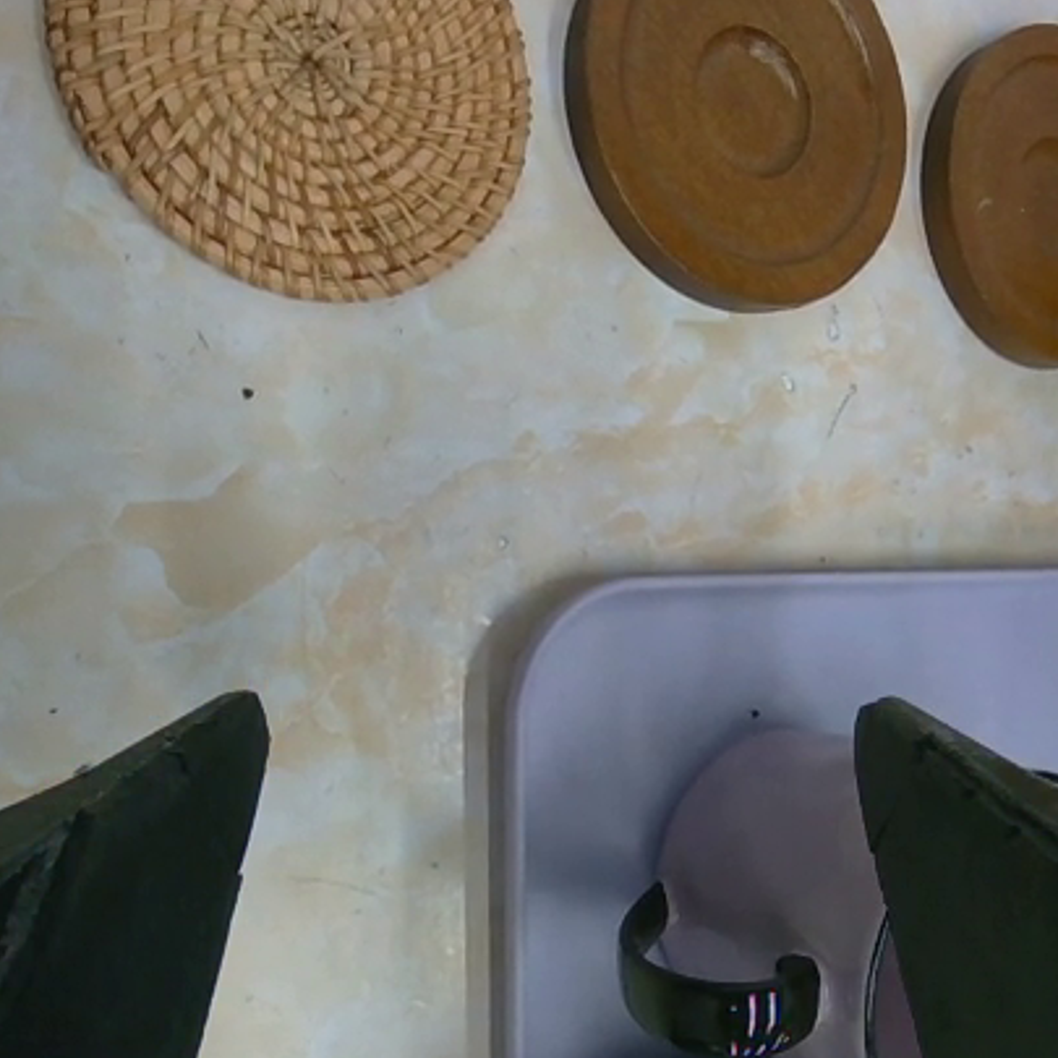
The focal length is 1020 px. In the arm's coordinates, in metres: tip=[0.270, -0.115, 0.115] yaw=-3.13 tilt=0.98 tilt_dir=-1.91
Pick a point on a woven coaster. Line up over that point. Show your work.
Woven coaster: at (317, 121)
Spot straight below the gripper: (369, 683)
Offset right in the image ~ -0.016 m
Offset up in the image ~ 0.125 m
Image right, in the arm's axes = (cos(yaw), sin(yaw)) = (cos(-3.13), sin(-3.13)) = (-1.000, -0.012)
Image up, in the arm's axes = (-sin(yaw), cos(yaw)) = (0.012, -1.000)
Move = offset right * image right + offset up * image up = -0.016 * (-1.000, -0.012) + 0.125 * (0.012, -1.000) = (0.018, -0.125) m
New position = tip + move = (0.270, -0.115) + (0.018, -0.125) = (0.288, -0.240) m
Distance to move = sqrt(0.018**2 + (-0.125)**2) = 0.126 m
Lined up to begin with (within 0.02 m)? 0.126 >= 0.02, so no
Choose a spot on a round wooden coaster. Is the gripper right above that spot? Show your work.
Round wooden coaster: at (735, 100)
Spot straight below the gripper: (369, 683)
Offset right in the image ~ 0.097 m
Offset up in the image ~ 0.154 m
Image right, in the arm's axes = (cos(yaw), sin(yaw)) = (cos(-3.13), sin(-3.13)) = (-1.000, -0.012)
Image up, in the arm's axes = (-sin(yaw), cos(yaw)) = (0.012, -1.000)
Move = offset right * image right + offset up * image up = 0.097 * (-1.000, -0.012) + 0.154 * (0.012, -1.000) = (-0.095, -0.155) m
New position = tip + move = (0.270, -0.115) + (-0.095, -0.155) = (0.175, -0.270) m
Distance to move = sqrt((-0.095)**2 + (-0.155)**2) = 0.182 m
Lined up (within 0.02 m)? 0.182 >= 0.02, so no
